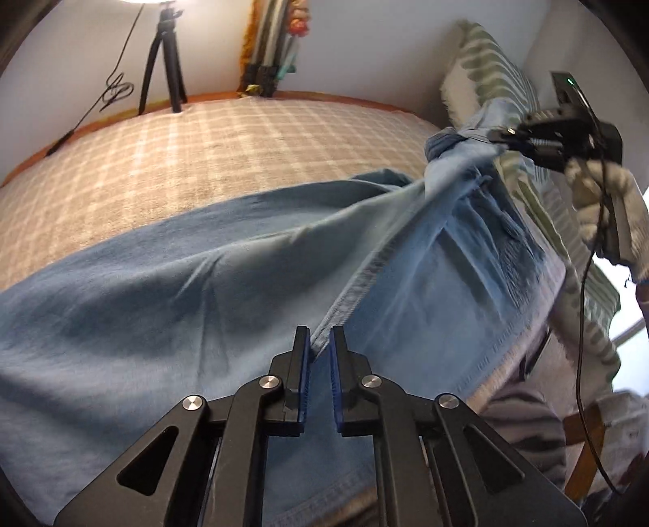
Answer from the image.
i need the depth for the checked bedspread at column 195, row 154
24.0 centimeters.
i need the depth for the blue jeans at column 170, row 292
13.0 centimeters.
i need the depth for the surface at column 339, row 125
36.8 centimeters.
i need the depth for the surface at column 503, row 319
20.3 centimeters.
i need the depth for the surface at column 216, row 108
32.0 centimeters.
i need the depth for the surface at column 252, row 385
7.4 centimeters.
